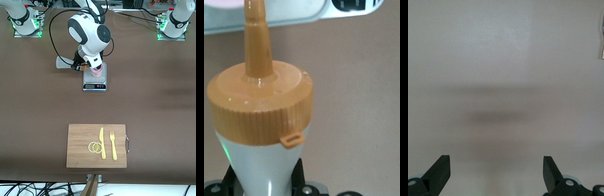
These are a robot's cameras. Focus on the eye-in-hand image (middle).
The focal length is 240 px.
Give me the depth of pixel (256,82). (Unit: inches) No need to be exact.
Pixel (256,82) sits about 4 inches away.
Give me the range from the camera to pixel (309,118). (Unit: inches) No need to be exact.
About 4 inches from the camera.
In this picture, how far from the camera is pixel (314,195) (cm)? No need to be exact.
12 centimetres or so.
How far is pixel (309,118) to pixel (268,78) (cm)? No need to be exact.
3 centimetres
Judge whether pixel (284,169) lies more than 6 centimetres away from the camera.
yes
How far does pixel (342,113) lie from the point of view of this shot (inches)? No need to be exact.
It's 14 inches away.
